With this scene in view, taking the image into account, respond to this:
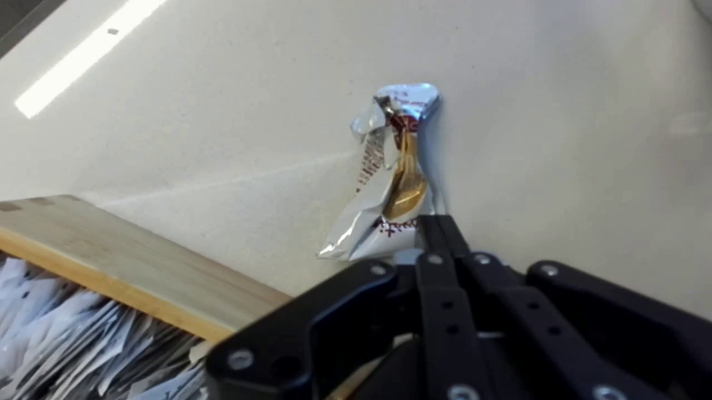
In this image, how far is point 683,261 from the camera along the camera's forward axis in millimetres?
232

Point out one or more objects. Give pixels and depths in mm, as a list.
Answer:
- crumpled white foil packet (384,183): 195 mm

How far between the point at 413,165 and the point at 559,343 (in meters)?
0.121

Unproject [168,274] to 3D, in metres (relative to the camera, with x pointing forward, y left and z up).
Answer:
(0.175, 0.082, -0.031)

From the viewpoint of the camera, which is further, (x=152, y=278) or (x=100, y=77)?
(x=100, y=77)

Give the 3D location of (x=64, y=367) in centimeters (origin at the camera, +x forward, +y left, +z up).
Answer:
(14.3, 10.3, -5.8)

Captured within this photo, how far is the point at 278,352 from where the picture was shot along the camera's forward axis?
0.288ft

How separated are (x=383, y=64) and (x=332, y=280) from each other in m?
0.134

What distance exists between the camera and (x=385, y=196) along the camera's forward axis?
19.3 cm

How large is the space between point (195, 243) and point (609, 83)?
0.769ft

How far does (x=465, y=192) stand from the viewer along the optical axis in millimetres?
220

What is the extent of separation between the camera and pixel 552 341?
0.084 metres

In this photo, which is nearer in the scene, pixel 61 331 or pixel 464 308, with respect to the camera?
pixel 464 308

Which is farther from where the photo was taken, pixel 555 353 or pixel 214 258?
pixel 214 258

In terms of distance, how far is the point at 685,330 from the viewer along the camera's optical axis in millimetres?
95

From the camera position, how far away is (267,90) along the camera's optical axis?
8.17 inches

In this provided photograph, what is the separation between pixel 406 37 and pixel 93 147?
168 millimetres

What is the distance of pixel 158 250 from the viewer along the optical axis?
0.635 ft
